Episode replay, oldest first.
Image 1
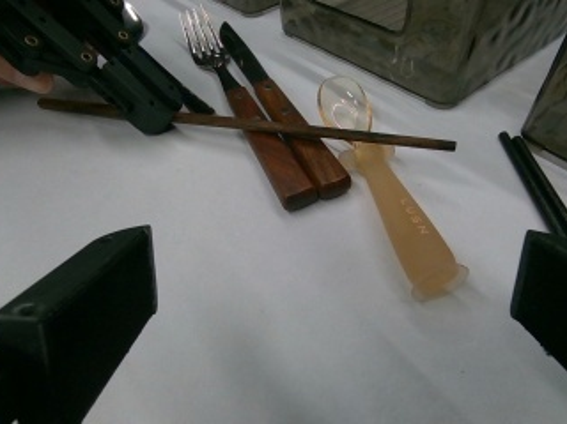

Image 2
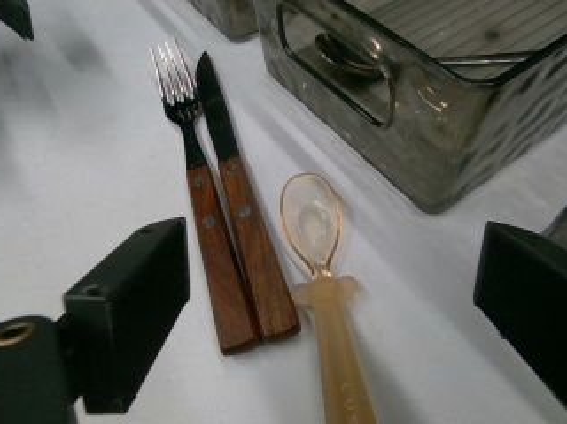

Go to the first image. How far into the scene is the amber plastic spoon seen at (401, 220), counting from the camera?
Roughly 147 mm.
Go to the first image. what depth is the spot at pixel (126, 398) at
I'd say 129 mm.
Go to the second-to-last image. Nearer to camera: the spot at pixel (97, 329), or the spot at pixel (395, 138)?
The spot at pixel (97, 329) is nearer.
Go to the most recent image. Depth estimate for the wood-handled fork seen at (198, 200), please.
Its depth is about 191 mm.
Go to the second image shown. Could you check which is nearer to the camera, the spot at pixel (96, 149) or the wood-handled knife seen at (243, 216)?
The closer one is the wood-handled knife seen at (243, 216).
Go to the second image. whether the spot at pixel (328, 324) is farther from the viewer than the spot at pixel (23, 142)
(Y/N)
N.
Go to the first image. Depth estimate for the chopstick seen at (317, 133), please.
187 mm or so.
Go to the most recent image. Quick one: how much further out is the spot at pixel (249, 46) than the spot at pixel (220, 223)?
Roughly 89 mm farther from the camera.
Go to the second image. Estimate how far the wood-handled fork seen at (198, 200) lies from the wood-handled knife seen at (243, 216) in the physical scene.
Close to 26 mm.
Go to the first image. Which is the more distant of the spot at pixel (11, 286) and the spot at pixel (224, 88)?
I think the spot at pixel (224, 88).
